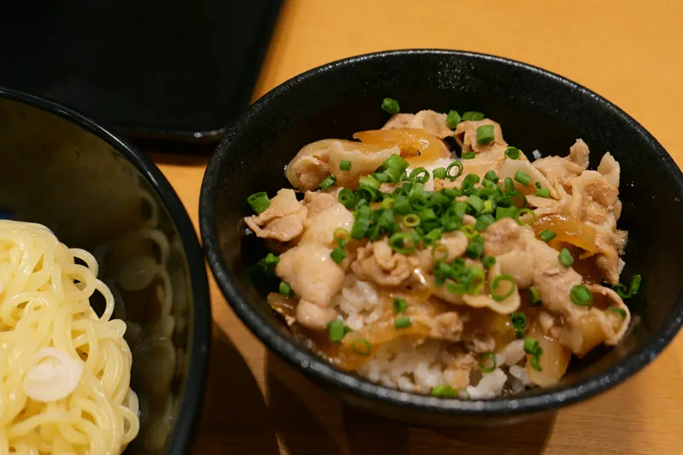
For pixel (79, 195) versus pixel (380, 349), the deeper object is pixel (79, 195).
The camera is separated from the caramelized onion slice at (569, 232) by 25.5 cm.
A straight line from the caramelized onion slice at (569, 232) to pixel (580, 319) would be 2.9 cm long.
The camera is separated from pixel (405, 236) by 24.4 cm.
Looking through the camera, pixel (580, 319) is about 24.0 cm away.
